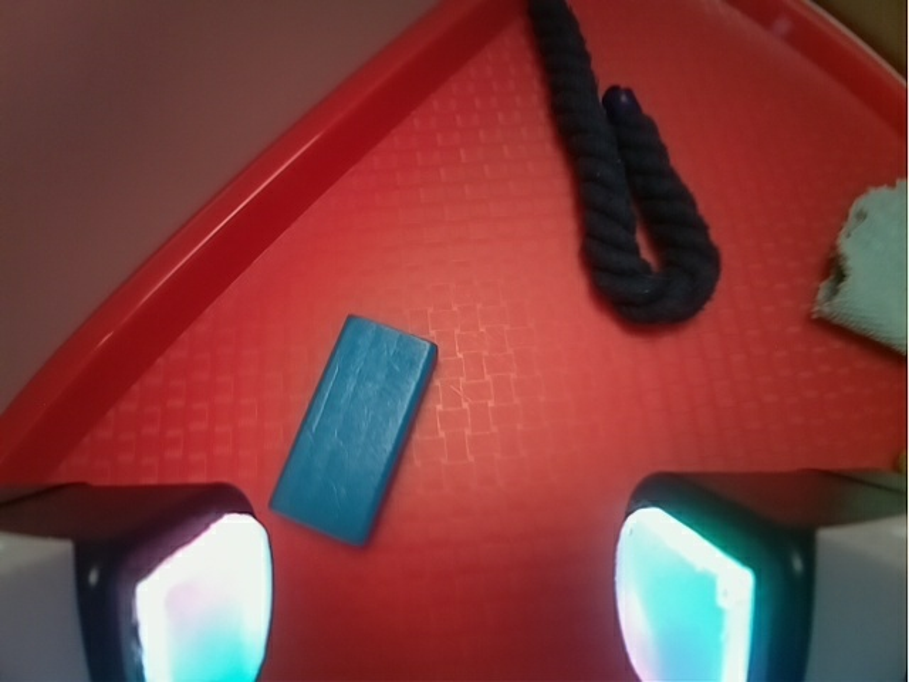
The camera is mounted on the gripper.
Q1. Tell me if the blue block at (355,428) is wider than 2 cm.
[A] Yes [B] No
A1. A

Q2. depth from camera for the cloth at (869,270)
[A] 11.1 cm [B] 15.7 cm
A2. B

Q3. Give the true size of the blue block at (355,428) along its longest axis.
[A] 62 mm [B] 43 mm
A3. A

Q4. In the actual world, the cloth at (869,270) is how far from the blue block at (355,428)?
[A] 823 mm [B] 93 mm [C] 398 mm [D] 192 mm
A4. D

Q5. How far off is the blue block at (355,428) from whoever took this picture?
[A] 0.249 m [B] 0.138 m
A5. B

